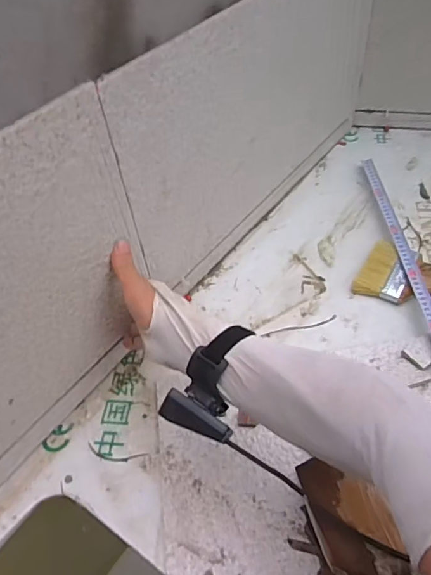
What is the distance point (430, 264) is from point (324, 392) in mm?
450

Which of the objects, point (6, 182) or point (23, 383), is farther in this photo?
point (23, 383)

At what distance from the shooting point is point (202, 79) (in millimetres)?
542

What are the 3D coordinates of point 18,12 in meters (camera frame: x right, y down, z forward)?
(-0.142, -0.201, 0.376)

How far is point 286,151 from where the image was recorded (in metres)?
0.788

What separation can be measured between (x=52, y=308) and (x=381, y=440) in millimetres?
337

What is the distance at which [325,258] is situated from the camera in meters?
0.749

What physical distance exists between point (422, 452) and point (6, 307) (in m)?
0.366

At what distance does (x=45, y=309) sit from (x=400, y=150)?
0.730 meters

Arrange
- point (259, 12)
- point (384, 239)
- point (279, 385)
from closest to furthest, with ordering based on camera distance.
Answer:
point (279, 385) < point (259, 12) < point (384, 239)

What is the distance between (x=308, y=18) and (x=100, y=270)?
461 mm

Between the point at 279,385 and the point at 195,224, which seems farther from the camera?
the point at 195,224

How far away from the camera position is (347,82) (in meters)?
0.846

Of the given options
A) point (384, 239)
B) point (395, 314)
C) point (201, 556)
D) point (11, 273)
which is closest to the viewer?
point (11, 273)

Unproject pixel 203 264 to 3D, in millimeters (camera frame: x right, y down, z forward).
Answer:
(-13, -32, 720)

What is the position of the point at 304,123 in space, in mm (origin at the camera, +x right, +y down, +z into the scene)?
(156, -276, 799)

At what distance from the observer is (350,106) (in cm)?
89.2

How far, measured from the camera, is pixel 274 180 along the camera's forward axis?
79.7cm

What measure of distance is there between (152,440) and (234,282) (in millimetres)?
277

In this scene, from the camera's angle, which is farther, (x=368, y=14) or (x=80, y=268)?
(x=368, y=14)

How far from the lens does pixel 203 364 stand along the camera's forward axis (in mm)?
429

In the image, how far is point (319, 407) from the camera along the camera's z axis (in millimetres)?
354

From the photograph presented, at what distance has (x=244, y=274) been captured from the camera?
74.4 centimetres
